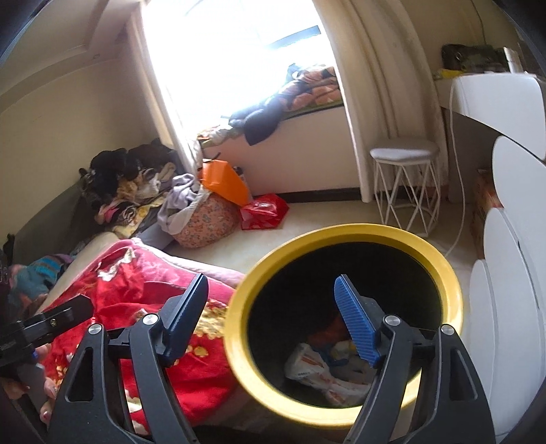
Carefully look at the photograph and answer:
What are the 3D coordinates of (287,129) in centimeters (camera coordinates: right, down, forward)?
(10.8, -64.5, 131.8)

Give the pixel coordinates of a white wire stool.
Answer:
[404, 153]

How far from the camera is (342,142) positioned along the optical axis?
3.907ft

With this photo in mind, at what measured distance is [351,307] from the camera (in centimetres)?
8.9

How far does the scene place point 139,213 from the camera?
1.551m

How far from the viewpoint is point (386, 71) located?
733 mm

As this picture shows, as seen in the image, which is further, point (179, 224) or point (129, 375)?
point (179, 224)

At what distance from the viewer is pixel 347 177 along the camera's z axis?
52.18 inches

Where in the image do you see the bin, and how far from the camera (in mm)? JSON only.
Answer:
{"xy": [238, 328], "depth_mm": 215}

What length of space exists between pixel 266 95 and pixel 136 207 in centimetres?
139.7

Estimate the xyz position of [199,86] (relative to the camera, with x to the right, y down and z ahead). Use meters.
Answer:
(-0.802, -1.538, 1.870)

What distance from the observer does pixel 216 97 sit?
6.672 ft

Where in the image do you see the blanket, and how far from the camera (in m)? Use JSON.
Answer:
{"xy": [136, 273], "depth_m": 0.409}

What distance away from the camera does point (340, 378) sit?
0.886 feet

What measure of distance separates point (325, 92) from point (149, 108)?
1.647m

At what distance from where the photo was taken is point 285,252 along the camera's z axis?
0.310 meters

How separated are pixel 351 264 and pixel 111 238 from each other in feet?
4.937

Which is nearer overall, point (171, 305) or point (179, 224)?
point (171, 305)

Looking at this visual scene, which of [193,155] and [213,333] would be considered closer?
[213,333]

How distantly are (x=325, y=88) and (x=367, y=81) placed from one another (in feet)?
0.985
